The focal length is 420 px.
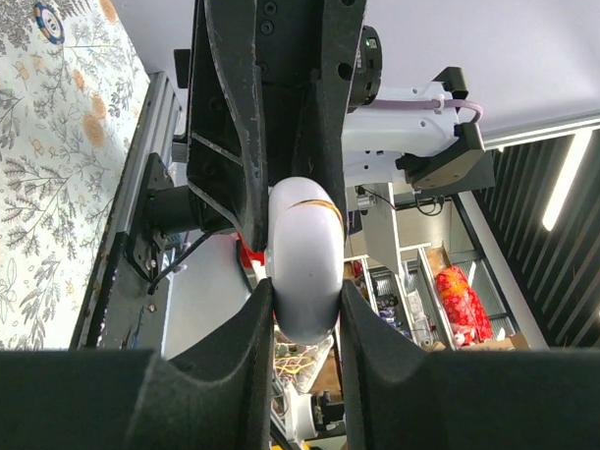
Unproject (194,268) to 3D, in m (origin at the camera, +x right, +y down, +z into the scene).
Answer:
(-0.175, 0.073, 0.713)

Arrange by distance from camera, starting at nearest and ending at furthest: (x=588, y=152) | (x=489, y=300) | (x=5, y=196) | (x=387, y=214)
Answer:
1. (x=5, y=196)
2. (x=387, y=214)
3. (x=588, y=152)
4. (x=489, y=300)

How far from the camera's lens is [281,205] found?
13.5 centimetres

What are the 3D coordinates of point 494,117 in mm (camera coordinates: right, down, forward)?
(424, -234, 902)

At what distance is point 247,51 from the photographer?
164 millimetres

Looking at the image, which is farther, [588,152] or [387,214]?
[588,152]

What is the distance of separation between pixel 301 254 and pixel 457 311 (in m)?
4.162

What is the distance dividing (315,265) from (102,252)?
39.9 centimetres

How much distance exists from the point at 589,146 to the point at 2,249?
355.0 cm

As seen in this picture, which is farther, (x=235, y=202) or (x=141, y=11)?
(x=141, y=11)

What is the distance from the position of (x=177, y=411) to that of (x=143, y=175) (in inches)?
22.67

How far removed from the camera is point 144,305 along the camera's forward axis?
513 mm

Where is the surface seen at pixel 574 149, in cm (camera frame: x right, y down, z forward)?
(204.6, -55.9, 303.9)

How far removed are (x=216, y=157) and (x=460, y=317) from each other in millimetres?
4108

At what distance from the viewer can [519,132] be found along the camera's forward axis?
3.010 feet

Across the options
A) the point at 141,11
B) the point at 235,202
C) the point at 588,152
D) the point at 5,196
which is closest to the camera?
the point at 235,202

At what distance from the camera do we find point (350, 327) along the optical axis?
0.103m

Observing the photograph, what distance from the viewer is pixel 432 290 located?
415.0 cm

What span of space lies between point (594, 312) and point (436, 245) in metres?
1.693

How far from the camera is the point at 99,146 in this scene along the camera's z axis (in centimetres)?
49.3

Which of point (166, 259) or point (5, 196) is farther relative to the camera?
point (166, 259)

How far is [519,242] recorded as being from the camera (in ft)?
13.201

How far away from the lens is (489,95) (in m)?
0.855
